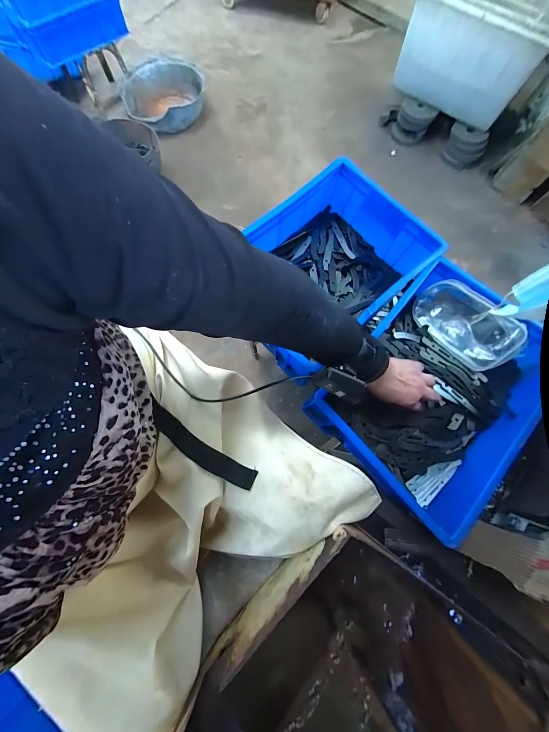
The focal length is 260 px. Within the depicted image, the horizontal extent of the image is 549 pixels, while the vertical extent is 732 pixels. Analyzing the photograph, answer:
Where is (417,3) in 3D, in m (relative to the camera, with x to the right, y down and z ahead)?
(0.680, -1.724, 1.225)

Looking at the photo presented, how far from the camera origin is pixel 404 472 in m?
0.47

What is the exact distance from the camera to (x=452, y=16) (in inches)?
47.85

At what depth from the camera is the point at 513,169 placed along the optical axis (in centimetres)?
138.7

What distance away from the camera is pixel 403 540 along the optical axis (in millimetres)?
425

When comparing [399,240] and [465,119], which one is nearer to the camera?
[399,240]

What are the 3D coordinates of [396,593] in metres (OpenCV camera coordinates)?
(0.214, 0.400, 0.452)

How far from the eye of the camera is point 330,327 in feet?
0.93

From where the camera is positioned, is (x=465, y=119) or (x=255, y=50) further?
(x=255, y=50)

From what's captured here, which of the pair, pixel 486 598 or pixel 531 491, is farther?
pixel 531 491

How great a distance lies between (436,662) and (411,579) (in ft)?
0.31

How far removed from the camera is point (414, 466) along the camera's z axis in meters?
0.47

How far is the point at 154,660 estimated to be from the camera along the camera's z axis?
0.900ft

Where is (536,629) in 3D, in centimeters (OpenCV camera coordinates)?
(31.1, 31.3, 30.6)

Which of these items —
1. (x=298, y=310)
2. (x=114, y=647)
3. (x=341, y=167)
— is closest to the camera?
(x=298, y=310)

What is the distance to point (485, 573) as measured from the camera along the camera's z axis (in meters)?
0.39

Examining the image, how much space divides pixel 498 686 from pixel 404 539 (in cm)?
16.3

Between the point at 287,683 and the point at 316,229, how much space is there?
824mm

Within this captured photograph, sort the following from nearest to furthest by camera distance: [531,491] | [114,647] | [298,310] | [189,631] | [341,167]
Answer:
[298,310], [114,647], [189,631], [531,491], [341,167]

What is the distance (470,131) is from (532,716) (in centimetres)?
221.3

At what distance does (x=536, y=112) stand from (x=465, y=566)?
230.1 cm

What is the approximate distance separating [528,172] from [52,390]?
2.14 m

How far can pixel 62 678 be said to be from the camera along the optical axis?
0.28 meters
